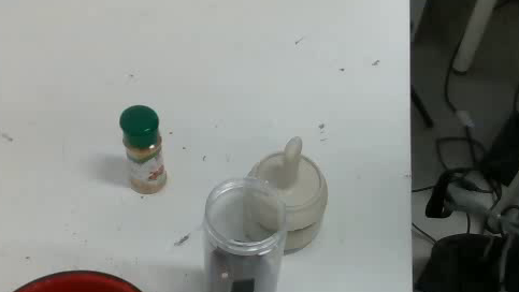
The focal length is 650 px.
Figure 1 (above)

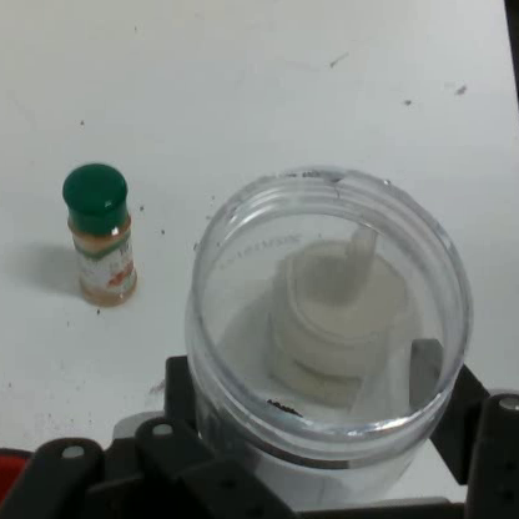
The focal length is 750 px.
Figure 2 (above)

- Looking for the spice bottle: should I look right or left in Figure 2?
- Left.
